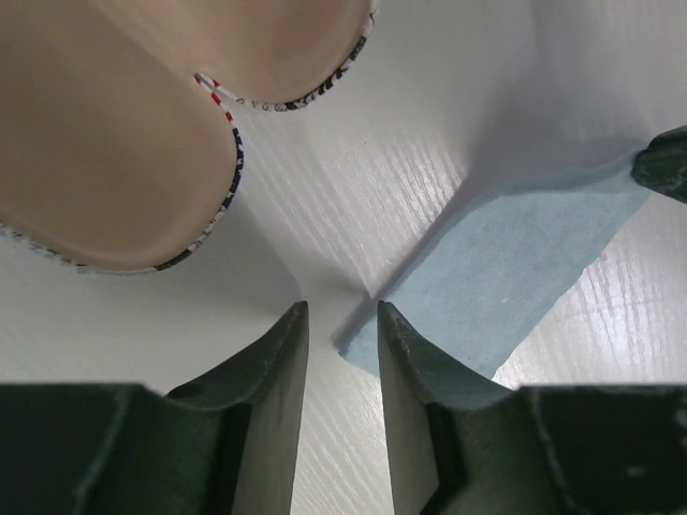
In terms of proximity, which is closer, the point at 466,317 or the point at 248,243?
the point at 248,243

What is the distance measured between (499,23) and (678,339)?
7.23 inches

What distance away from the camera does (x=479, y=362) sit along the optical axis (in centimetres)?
18.1

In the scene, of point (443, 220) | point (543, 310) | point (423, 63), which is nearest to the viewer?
point (423, 63)

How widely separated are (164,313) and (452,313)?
0.108 metres

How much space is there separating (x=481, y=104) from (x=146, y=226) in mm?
111

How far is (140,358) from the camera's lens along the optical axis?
0.145 m

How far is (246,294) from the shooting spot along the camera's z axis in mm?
145

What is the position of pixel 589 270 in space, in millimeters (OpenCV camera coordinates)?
(106, 5, 178)

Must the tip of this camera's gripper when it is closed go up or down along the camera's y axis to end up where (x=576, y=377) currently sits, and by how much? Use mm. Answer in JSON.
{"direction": "down", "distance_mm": 40}

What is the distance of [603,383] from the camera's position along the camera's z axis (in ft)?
0.679

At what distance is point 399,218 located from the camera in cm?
14.8

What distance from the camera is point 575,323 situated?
18.7 centimetres

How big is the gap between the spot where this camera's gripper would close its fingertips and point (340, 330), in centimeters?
1.3

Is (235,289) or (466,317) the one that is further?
(466,317)

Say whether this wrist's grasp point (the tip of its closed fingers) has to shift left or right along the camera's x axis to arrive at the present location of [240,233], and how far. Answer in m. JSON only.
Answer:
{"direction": "left", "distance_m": 0.031}

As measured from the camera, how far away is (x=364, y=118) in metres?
0.133

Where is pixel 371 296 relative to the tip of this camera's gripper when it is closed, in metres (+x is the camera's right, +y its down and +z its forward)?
(0.013, -0.004, 0.007)

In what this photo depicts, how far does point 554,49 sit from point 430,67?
45 mm

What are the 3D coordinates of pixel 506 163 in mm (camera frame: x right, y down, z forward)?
(59, -34, 150)

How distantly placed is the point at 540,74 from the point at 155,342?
160 millimetres

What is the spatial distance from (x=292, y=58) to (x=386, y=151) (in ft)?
0.158

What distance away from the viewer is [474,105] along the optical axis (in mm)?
140

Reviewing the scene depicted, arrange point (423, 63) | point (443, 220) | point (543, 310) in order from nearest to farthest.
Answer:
point (423, 63) < point (443, 220) < point (543, 310)

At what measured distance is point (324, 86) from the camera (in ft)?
0.328

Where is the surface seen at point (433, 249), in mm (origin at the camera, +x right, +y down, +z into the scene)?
(34, -3, 155)
